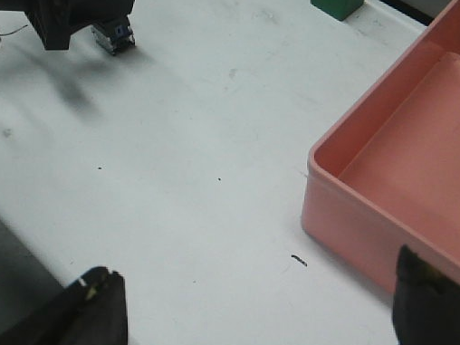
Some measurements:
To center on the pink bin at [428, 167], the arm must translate right.
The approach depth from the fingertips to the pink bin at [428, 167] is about 11.8 in.
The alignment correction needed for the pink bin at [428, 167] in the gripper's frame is 6.5 in to the right and 2.8 in down.
